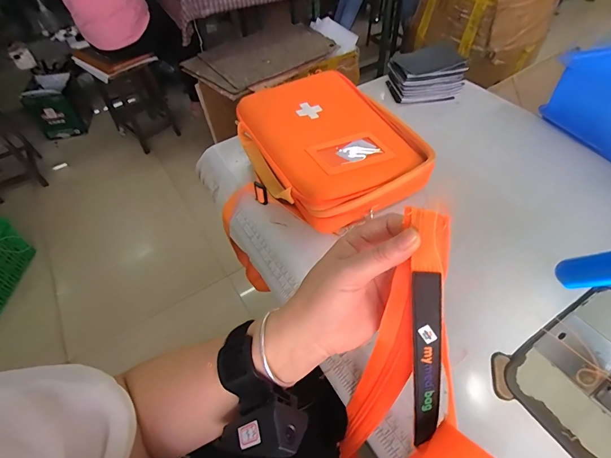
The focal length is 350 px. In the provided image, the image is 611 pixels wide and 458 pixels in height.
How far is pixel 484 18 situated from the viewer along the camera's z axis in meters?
1.65

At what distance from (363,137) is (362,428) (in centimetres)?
35.3

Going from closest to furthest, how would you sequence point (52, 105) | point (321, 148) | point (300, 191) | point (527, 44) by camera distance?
point (300, 191), point (321, 148), point (527, 44), point (52, 105)

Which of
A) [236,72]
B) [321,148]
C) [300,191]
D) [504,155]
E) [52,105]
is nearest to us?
[300,191]

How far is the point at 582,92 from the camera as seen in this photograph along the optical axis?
0.51 meters

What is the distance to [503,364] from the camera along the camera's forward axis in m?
0.33

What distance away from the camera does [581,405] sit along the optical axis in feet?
1.01

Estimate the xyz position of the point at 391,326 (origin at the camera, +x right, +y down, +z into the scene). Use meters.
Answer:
(0.062, 0.070, 0.251)

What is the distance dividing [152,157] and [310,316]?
7.342 ft

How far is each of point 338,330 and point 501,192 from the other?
0.52 m

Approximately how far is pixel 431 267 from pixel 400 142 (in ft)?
0.98

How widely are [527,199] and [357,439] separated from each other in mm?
502

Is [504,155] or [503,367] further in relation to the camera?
[504,155]

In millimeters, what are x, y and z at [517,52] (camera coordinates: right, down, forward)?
(1062, -887, 1741)

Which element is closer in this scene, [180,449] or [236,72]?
[180,449]

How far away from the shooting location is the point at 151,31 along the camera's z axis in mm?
1595

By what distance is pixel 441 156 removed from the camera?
64.8 centimetres

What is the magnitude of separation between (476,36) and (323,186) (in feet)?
5.86

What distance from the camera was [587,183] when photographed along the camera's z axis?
559 millimetres

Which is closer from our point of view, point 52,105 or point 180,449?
point 180,449

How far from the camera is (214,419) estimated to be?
0.956ft

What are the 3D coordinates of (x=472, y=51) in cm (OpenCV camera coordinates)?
(83.9, -89.6, 174.8)

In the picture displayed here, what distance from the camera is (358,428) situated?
0.34 metres
